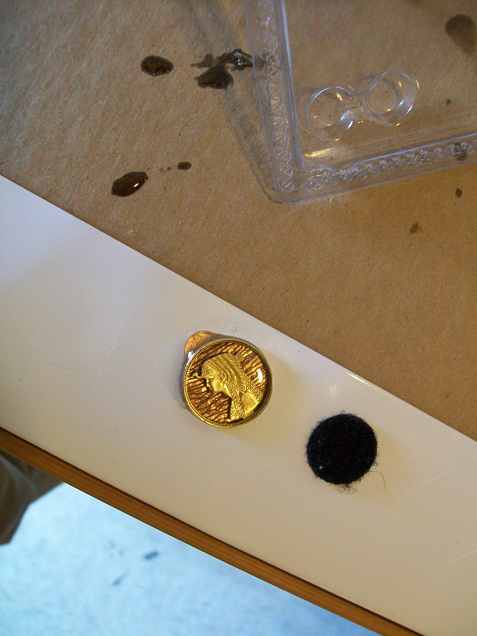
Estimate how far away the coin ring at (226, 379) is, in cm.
18.2
